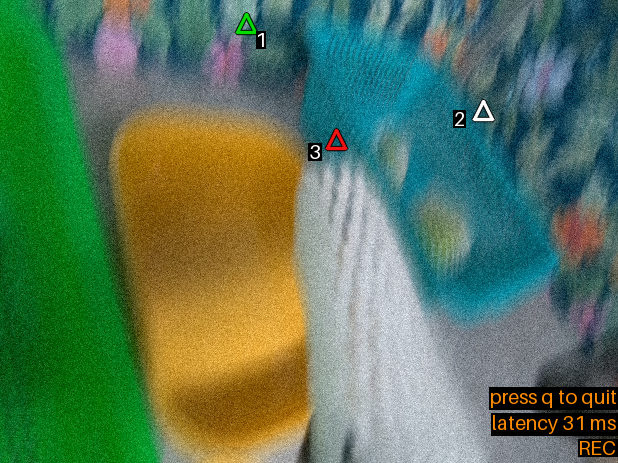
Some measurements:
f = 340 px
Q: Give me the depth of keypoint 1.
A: The distance from the camera to keypoint 1 comes out to 42.5 cm.
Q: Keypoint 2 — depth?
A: The range from the camera to keypoint 2 is 66.9 cm.
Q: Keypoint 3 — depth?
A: The distance between the lens and keypoint 3 is 38.9 cm.
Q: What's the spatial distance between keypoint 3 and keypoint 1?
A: Straight-line distance, keypoint 3 to keypoint 1: 17.8 cm.
